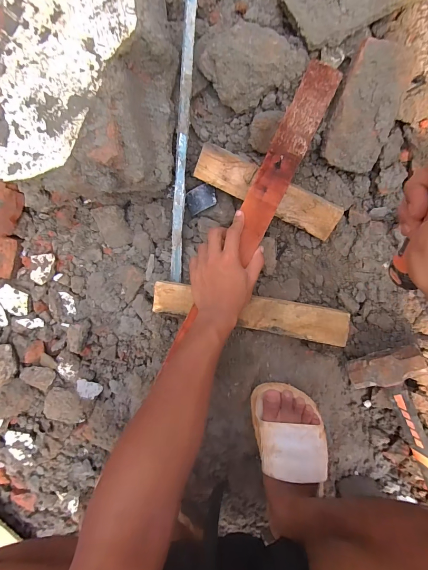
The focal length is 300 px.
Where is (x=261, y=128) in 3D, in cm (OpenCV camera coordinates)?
(7.8, -25.6, 48.6)

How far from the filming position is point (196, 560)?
0.393 metres

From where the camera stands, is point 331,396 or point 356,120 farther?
point 331,396

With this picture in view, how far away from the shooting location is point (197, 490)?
58.6 cm

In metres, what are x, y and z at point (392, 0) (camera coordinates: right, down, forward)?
(0.240, -0.383, 0.399)

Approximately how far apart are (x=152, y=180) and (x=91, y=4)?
0.229 m

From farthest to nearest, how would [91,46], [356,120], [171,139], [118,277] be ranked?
1. [118,277]
2. [171,139]
3. [356,120]
4. [91,46]

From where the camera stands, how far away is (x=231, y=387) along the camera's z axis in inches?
21.50

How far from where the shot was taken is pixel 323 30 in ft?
1.376

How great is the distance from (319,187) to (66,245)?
47.9cm

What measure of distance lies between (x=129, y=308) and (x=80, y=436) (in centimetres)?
31.7

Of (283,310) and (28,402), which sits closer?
(283,310)

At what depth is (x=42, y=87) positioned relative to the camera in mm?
414

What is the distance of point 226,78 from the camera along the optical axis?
45.8 centimetres

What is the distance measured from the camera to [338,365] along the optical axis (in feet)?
1.688

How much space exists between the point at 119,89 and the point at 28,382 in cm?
55.3

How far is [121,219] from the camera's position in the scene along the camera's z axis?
54.9 centimetres

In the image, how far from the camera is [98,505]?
24.3 cm

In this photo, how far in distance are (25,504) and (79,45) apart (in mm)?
888

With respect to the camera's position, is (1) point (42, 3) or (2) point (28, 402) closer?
(1) point (42, 3)

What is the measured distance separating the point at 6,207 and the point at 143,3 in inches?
14.71

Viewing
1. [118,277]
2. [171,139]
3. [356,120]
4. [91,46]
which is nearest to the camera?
[91,46]

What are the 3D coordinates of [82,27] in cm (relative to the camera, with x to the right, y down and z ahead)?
(-17.6, -34.4, 39.7)
